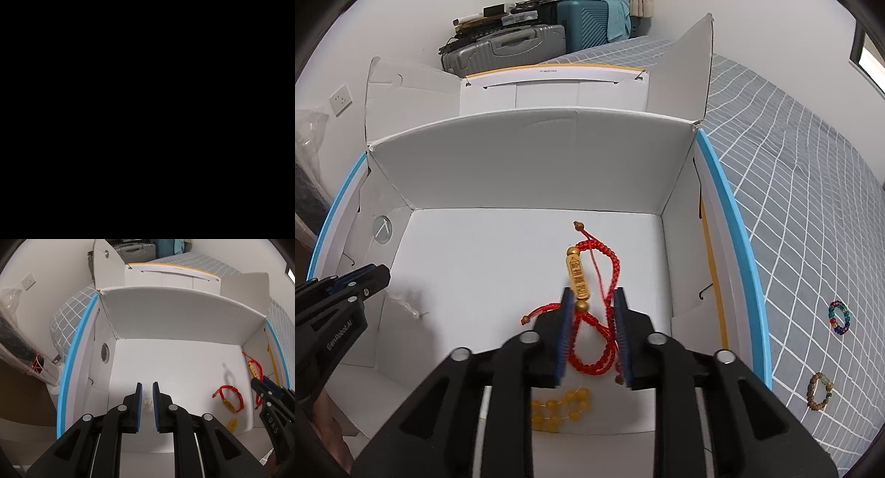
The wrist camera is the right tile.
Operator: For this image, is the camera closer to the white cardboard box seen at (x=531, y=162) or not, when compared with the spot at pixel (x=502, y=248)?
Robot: yes
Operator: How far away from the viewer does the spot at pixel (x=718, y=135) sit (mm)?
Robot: 372
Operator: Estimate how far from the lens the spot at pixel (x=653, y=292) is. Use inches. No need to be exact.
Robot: 8
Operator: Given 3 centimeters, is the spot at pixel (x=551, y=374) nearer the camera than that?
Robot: no
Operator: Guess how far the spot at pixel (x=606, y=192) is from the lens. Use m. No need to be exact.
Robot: 0.22
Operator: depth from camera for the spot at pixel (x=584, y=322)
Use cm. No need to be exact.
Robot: 19
